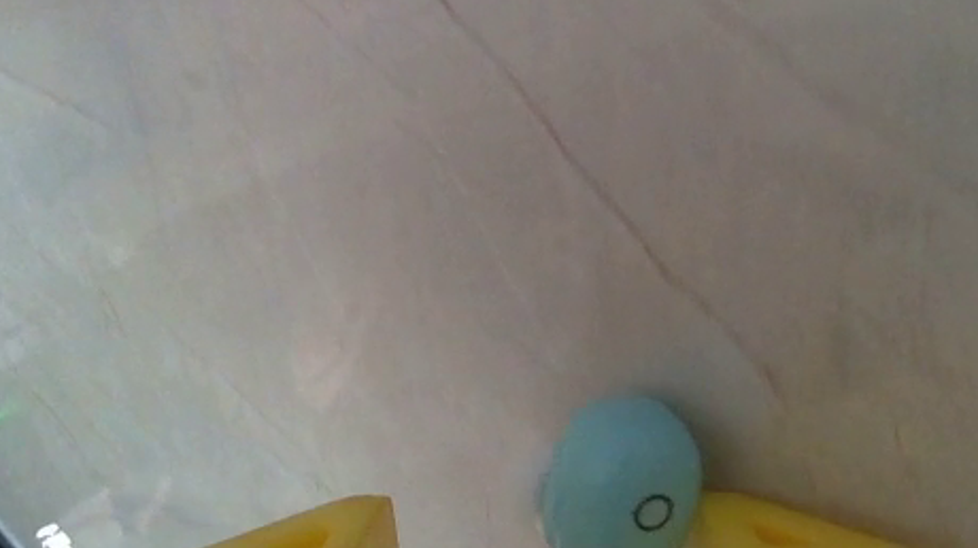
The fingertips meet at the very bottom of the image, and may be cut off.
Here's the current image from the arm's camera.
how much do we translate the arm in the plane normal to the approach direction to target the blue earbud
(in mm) Right: 9 mm, up: 11 mm.
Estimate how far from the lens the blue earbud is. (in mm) 85 mm.
